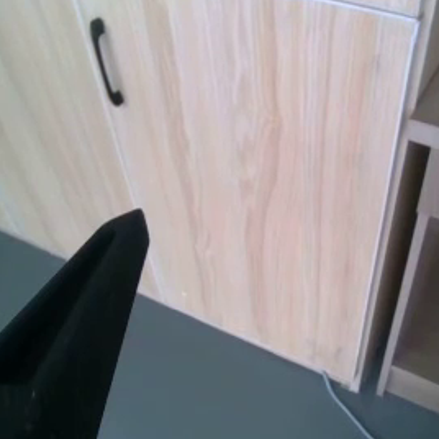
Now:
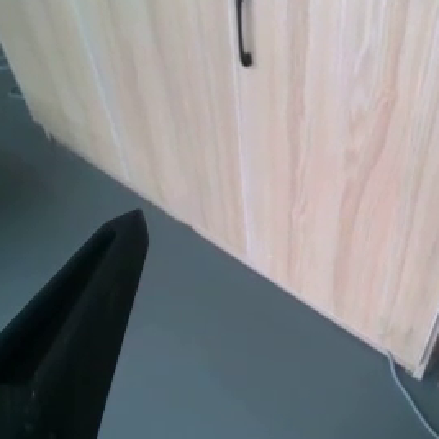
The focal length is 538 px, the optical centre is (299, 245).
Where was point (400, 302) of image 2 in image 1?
[323, 323]
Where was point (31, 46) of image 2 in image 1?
out of view
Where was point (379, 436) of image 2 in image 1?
out of view
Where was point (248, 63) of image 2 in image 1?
[118, 101]
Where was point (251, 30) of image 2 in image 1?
[115, 66]
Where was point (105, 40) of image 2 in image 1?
out of view
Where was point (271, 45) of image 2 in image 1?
[139, 80]
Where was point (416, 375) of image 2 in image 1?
[353, 389]
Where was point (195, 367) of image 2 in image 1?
[122, 425]
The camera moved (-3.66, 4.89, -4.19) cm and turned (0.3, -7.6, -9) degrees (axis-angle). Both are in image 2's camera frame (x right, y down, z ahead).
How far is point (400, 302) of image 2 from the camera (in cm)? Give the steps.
Match in image 1: (323, 323)
Lens distortion: small
With the camera's turn undone = (323, 323) rotated by (-0.3, 7.6, 9) degrees = (382, 335)
Parallax in y = 335 - 302 = 33 px
Pixels from centre = 335 - 245 = 90 px
Depth = (focal length * move down - pixels from centre * move ahead) / parallax = (538 * 4.89 - 90 * (-4.19)) / 33 = (2630.82 - (-377.1)) / 33 = 3007.92 / 33 = 91.1 cm
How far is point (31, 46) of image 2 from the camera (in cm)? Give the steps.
Match in image 1: out of view, so can't triangulate
Estimated depth ≈ 112.4 cm
